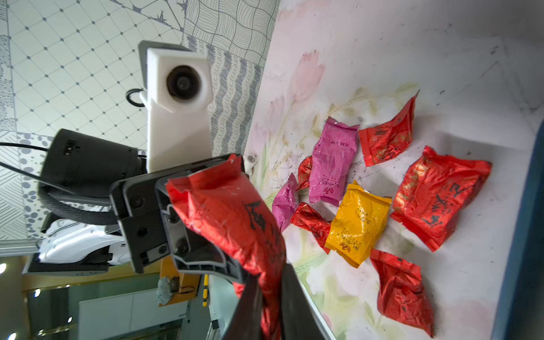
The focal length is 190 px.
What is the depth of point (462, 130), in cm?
20.6
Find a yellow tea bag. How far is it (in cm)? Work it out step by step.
Position in the image: (357, 224)
Edges: (341, 255), (372, 194)
Size in the image = sqrt((372 - 341)^2 + (255 - 194)^2) = 68 px
Real size ≈ 9.9 cm
Depth = focal length * real size / size in the image = 190 * 9.9 / 68 = 27.7 cm
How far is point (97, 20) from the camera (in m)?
0.477
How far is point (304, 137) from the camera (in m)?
0.431
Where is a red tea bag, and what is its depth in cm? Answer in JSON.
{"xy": [403, 299], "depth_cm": 21.4}
